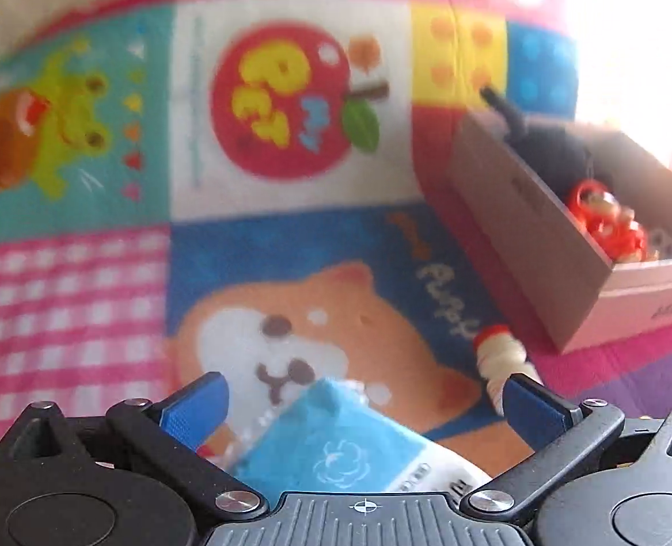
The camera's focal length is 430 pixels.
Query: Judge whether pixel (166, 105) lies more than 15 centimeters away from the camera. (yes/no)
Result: Yes
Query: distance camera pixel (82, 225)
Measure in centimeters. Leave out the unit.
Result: 28.0
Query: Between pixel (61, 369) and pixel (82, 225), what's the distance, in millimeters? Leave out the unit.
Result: 124
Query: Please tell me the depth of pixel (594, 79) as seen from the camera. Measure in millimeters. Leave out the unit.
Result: 376
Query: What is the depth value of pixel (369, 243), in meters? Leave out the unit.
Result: 0.294
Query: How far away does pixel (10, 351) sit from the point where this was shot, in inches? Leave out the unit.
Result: 8.0
